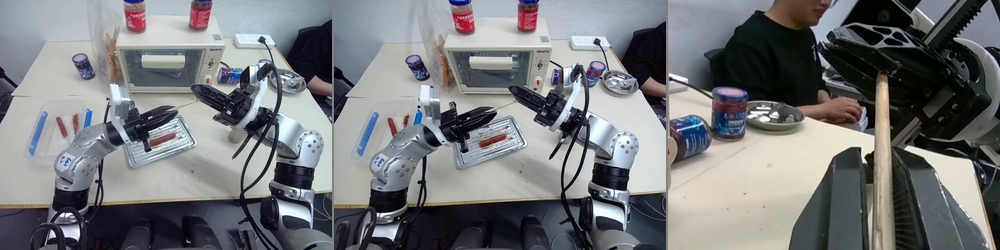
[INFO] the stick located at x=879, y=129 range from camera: 4in
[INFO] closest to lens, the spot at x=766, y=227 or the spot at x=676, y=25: The spot at x=766, y=227
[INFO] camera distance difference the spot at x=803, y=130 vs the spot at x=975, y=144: 18in
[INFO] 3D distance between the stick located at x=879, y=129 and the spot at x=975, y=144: 7in
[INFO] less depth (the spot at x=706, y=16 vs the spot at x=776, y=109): The spot at x=776, y=109
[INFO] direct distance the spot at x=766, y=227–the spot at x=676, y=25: 27in
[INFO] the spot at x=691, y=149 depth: 18in
